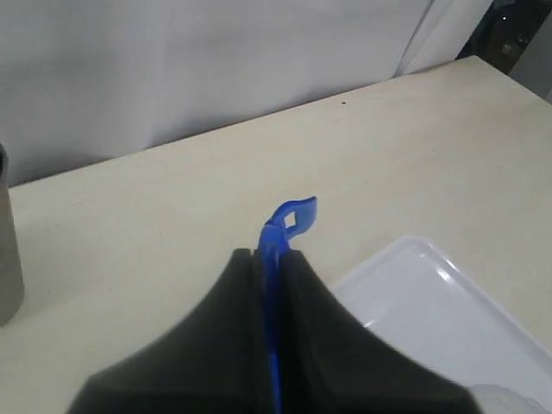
(1) Is the spot at pixel column 99, row 73 set back farther from the camera than the spot at pixel column 214, row 136?
Solution: No.
(2) Determine whether the spot at pixel column 191, row 153 is positioned at a distance of less than 30 cm from the camera.
Solution: No.
(3) how far behind the spot at pixel column 316, row 140, depth-wise, is the spot at pixel column 486, row 71? Roughly is fine.
Solution: Approximately 28 cm.
